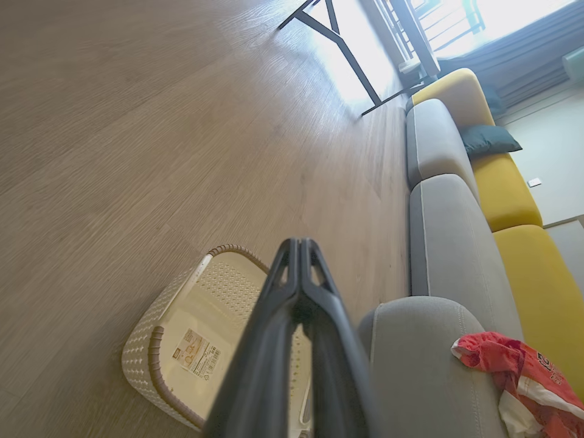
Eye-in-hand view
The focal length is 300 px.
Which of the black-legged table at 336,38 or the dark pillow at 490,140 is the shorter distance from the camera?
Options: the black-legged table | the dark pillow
the black-legged table
